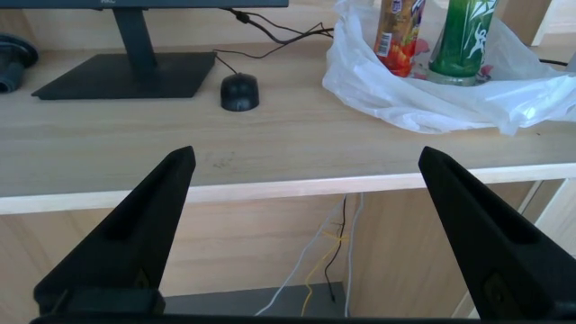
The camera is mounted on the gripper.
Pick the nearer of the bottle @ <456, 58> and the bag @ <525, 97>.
bag
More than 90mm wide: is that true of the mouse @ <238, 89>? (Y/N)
N
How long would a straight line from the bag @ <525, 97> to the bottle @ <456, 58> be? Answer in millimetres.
196
